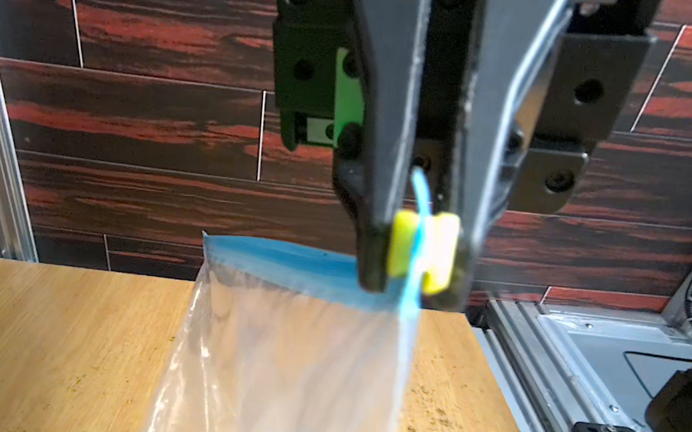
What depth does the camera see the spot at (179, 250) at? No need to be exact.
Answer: Depth: 58 centimeters.
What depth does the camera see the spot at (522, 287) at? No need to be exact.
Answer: Depth: 68 centimeters.
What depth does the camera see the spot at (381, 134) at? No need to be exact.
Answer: Depth: 10 centimeters.
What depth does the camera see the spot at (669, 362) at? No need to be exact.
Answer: Depth: 64 centimeters.
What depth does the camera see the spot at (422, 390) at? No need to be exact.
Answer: Depth: 51 centimeters.
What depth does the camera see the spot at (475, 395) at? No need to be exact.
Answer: Depth: 52 centimeters.
